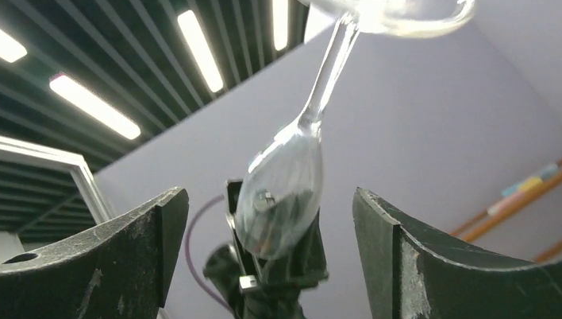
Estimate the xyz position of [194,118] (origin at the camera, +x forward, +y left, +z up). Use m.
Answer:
(0.905, 0.228, 0.108)

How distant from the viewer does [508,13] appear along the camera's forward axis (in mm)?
727

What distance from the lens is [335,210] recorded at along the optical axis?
2.632 ft

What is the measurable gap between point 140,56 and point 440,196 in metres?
2.126

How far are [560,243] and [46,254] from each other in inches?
36.12

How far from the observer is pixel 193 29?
7.755 feet

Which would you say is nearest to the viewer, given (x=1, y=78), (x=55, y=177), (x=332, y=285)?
(x=332, y=285)

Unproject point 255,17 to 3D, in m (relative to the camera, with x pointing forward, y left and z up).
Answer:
(2.604, 0.197, 1.075)

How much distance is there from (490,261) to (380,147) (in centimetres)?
77.5

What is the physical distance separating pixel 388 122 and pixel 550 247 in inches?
16.97

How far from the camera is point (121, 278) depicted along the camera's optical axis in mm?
91

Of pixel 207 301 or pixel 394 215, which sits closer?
pixel 394 215

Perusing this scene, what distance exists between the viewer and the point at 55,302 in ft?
0.212

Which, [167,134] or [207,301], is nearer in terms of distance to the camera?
[207,301]

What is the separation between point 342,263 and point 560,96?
1.971 ft

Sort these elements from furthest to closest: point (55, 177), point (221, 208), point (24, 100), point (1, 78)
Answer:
point (55, 177), point (24, 100), point (1, 78), point (221, 208)

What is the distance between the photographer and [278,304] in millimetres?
322

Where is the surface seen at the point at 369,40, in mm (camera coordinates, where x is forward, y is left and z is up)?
(865, -224, 299)

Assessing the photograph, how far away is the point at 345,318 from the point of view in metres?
0.759

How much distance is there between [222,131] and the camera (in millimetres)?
887

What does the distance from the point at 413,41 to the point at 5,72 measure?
206.3 cm

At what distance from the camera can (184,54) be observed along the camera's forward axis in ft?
8.240

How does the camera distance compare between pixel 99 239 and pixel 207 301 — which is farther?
pixel 207 301
